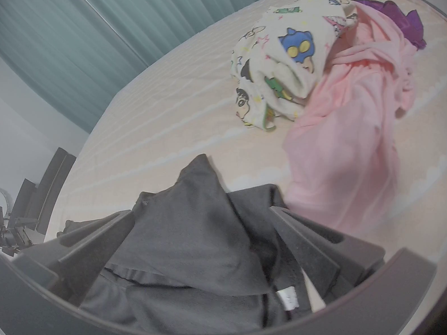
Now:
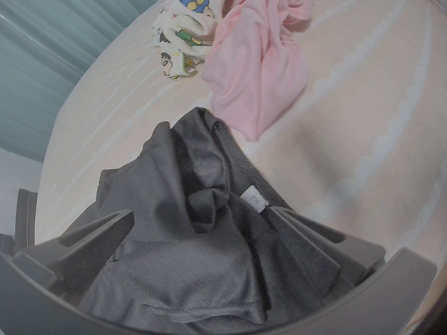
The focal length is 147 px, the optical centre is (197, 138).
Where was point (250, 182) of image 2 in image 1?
[292, 283]
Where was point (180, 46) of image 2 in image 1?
[265, 93]
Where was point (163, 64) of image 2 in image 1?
[238, 103]
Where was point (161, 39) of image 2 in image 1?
[243, 74]
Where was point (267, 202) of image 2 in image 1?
[298, 304]
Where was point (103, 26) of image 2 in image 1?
[175, 26]
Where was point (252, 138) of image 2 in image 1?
hidden
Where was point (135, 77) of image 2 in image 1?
[202, 98]
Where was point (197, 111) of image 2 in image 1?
[270, 188]
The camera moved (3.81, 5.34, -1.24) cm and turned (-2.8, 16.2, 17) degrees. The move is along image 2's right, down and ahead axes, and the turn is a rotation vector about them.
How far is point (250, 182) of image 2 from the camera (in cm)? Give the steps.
Match in image 1: (292, 283)
Lens distortion: too large to triangulate
Depth by eye ≈ 11.6 cm
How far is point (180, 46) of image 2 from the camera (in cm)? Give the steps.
Match in image 1: (265, 93)
Lens distortion: too large to triangulate
Depth by eye ≈ 17.8 cm
